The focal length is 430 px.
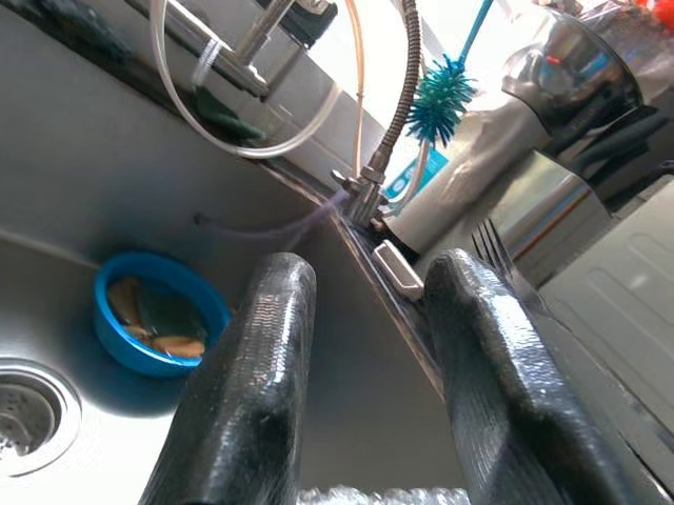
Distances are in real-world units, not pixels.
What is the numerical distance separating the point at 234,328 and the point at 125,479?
0.388 meters

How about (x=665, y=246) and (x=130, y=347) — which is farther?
(x=665, y=246)

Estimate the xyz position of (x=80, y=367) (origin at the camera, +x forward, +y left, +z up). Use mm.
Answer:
(405, 252, -115)

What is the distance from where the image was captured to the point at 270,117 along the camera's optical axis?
50.4 cm

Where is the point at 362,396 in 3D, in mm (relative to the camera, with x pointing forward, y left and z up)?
(420, -23, -147)

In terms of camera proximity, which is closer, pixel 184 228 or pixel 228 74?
pixel 228 74

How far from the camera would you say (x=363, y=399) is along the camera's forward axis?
418 mm

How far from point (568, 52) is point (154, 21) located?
1.460ft

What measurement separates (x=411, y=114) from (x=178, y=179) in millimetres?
267

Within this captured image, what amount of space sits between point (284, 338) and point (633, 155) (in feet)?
1.886

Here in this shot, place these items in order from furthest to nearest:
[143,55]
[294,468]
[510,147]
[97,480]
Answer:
[510,147] → [143,55] → [97,480] → [294,468]

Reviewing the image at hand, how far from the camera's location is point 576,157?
498mm

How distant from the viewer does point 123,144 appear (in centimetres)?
42.9

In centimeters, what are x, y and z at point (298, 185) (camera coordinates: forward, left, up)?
(55.1, 5.4, 8.4)

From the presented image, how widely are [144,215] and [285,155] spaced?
0.612 feet

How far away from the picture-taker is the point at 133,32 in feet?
1.305

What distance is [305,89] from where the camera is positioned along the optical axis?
51.3 cm

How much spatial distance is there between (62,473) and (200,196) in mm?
300

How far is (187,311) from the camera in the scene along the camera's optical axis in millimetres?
524

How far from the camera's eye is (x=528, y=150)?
0.513 metres

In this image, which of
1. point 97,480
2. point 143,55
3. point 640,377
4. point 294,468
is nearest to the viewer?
point 294,468

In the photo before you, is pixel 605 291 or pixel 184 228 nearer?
pixel 184 228

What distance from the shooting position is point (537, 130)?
1.676ft
